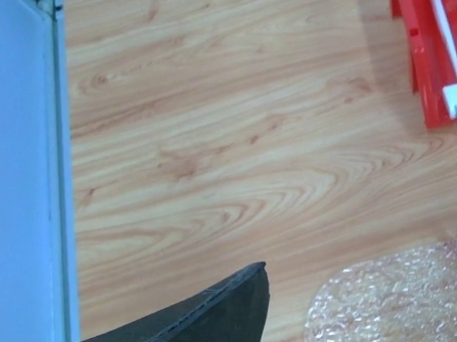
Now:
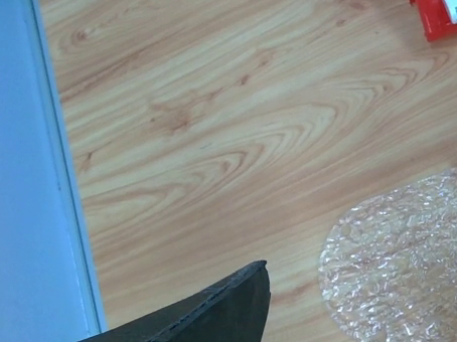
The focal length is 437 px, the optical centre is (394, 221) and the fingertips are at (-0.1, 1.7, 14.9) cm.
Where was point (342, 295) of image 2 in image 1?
out of view
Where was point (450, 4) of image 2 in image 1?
[450, 102]
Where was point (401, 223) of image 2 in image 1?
[386, 288]
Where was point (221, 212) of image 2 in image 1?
[216, 260]
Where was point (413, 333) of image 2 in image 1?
out of view
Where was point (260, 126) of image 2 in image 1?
[263, 183]
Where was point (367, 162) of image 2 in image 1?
[360, 228]
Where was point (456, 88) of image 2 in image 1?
[447, 170]
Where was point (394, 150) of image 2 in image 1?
[386, 220]
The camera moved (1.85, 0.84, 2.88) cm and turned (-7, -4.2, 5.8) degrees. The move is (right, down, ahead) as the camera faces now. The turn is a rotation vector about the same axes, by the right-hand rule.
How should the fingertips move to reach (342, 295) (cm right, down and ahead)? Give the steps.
Same point in image 1: out of view, so can't triangulate
Depth by eye ≈ 33.2 cm
Right of the camera = (x - centre x) · depth / focal length = (342 - 394) · 33.2 / 437 = -4.0 cm
Down from the camera = (y - centre y) · depth / focal length = (295 - 221) · 33.2 / 437 = 5.6 cm
From the fingertips = (right, down, depth) - fingertips = (-4.0, 5.6, 33.2) - (-0.1, 1.7, 14.9) = (-3.9, 3.9, 18.3) cm
Between the fingers? no
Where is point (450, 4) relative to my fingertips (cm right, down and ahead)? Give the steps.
Same point in image 1: (450, 102)
Lens distortion: small
Corrected for the turn = (450, 102) rotated by (7, 4.2, -5.8) degrees = (470, 34)
Shift in y = 34 - 4 = 30 px
Pixels from centre = 34 - 221 = -187 px
Depth = (focal length · move down - pixels from centre · move ahead) / shift = (437 · 0.84 - (-187) · 2.88) / 30 = (367.08 - (-538.56)) / 30 = 905.64 / 30 = 30.2 cm
Right of the camera = (x - centre x) · depth / focal length = (450 - 394) · 30.2 / 437 = 3.9 cm
Down from the camera = (y - centre y) · depth / focal length = (4 - 221) · 30.2 / 437 = -15.0 cm
From the fingertips = (right, down, depth) - fingertips = (3.9, -15.0, 30.2) - (-0.1, 1.7, 14.9) = (4.0, -16.7, 15.3) cm
Between the fingers? no
